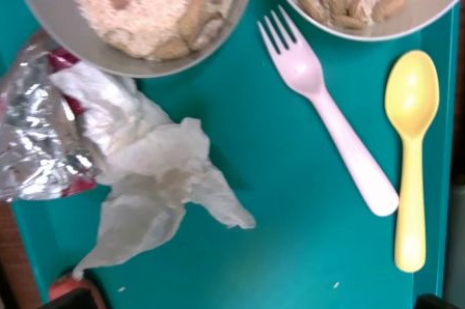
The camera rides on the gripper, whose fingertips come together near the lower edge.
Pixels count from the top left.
<question>What's the distance between the gripper's fingertips and the teal tray at <282, 297>? Say it as you would aloud.</question>
<answer>eighteen centimetres</answer>
<question>Give the horizontal offset in the image from the fingertips to the foil wrapper at <24, 157>. Say it as you would aloud.</question>
<answer>left fourteen centimetres</answer>
<question>Forward gap along the gripper's axis between gripper tips and the foil wrapper at <24, 157>? Say it as you would aloud.</question>
<answer>twelve centimetres</answer>
